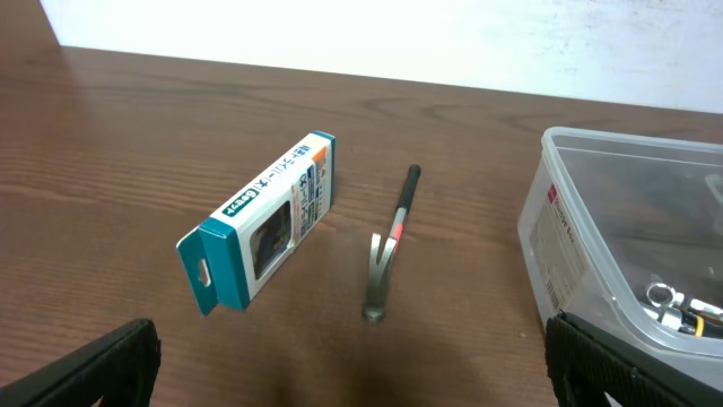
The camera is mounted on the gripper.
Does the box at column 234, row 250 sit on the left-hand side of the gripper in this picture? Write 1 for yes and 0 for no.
1
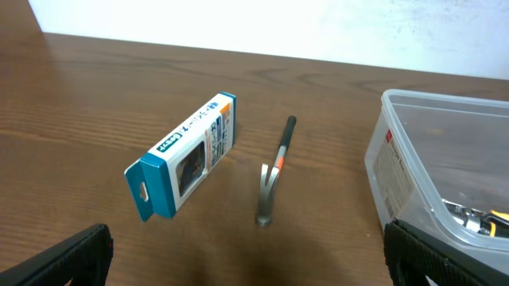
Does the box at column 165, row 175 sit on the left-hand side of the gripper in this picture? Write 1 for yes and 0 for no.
1
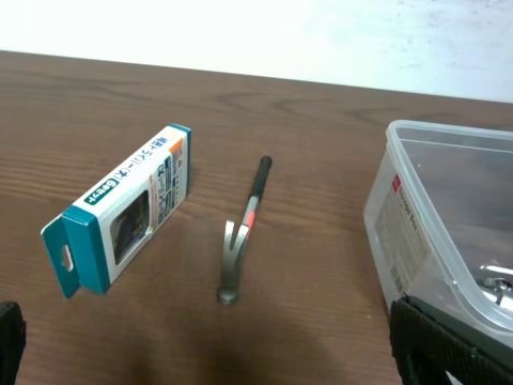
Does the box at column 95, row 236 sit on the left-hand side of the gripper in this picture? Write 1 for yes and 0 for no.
1
